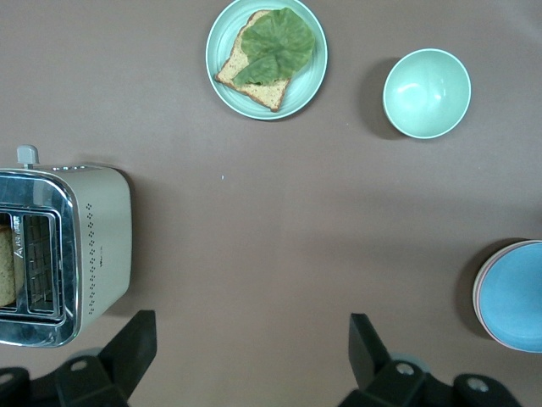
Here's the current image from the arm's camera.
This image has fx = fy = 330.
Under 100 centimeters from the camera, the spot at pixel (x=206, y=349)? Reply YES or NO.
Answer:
YES
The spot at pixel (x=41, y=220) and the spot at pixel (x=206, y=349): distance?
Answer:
~0.374 meters
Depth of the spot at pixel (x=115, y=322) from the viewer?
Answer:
~0.637 meters
